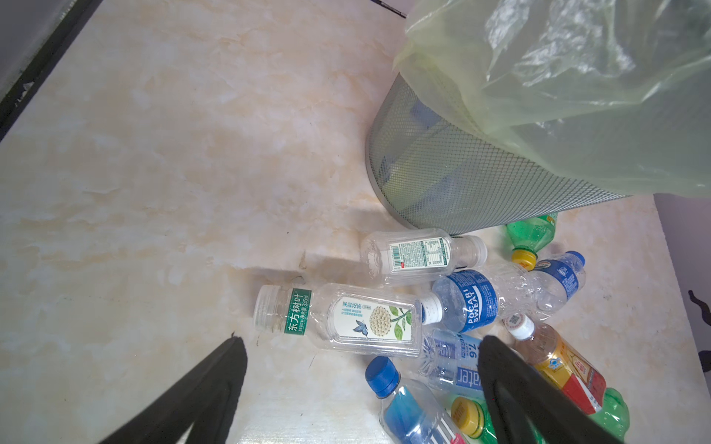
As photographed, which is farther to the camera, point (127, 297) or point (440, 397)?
point (440, 397)

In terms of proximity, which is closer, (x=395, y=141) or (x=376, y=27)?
(x=395, y=141)

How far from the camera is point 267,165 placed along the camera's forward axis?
0.302 m

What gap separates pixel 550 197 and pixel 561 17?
5.57 inches

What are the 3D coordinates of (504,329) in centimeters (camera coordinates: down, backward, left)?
(16.0, -35.9, -21.0)

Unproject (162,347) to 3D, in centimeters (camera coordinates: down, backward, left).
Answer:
(11.5, -22.4, 17.9)

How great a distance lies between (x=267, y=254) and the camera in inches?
10.87

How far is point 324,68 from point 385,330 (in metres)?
0.344

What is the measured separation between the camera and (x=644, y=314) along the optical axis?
1.557 feet

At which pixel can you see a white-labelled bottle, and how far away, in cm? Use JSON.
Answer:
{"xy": [346, 319], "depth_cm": 23.0}

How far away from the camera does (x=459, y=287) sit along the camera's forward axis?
0.921ft

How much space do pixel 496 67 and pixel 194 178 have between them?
0.956 feet

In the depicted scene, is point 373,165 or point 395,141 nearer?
point 395,141

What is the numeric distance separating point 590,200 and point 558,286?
7.89 inches

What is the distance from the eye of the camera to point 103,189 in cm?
24.0

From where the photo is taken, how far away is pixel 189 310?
0.782 feet

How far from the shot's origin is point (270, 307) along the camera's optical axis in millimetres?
227

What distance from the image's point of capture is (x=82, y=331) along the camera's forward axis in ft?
0.687
